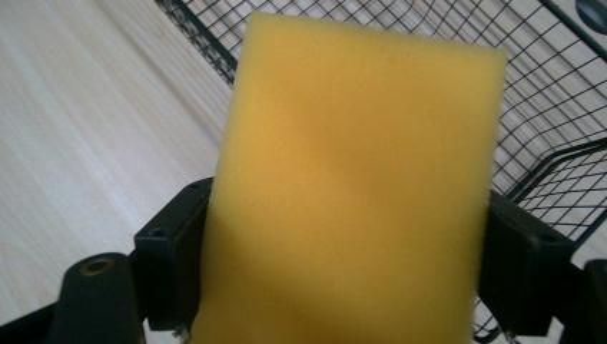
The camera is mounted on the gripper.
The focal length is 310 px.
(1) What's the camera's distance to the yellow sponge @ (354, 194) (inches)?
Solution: The yellow sponge @ (354, 194) has a depth from the camera of 2.9 in.
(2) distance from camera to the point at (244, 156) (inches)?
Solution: The camera is separated from the point at (244, 156) by 2.9 in.
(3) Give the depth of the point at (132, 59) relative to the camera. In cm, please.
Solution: Along the camera's viewing axis, the point at (132, 59) is 23.0 cm out.
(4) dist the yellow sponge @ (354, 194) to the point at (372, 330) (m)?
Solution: Between the yellow sponge @ (354, 194) and the point at (372, 330), the distance is 0.033 m.
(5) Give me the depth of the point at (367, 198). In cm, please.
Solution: From the lens, the point at (367, 198) is about 7.3 cm away.
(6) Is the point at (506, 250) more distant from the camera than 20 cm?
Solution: No.
